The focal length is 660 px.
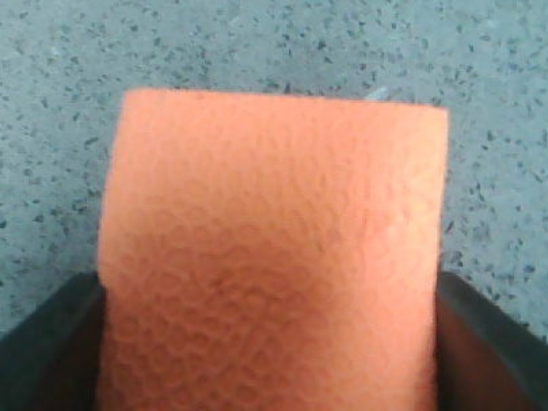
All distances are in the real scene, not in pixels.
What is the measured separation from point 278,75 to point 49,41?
0.073 m

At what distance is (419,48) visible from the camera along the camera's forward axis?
0.192 m

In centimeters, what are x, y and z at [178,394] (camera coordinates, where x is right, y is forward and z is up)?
(-1.5, 10.4, -2.9)

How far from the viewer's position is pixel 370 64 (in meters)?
0.192

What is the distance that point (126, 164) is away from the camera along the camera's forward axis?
0.361ft

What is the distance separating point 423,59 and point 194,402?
0.126 m

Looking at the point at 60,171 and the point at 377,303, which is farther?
the point at 60,171

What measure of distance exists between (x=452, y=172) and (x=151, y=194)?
3.94 inches

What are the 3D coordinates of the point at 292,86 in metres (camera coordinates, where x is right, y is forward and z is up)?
(0.005, 0.192, 0.035)

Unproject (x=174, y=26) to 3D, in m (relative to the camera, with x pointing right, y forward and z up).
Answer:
(-0.031, 0.201, 0.055)

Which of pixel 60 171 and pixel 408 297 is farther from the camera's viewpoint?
pixel 60 171

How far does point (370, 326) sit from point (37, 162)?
0.413 ft

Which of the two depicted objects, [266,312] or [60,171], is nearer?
[266,312]

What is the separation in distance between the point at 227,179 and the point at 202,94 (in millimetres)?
16

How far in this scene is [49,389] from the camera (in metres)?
0.086

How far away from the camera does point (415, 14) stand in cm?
19.5

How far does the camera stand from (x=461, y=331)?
0.316 feet

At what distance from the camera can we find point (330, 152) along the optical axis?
0.109m

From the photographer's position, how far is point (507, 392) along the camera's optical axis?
8.3 cm

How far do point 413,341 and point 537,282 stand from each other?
81 mm

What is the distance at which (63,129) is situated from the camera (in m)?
0.195
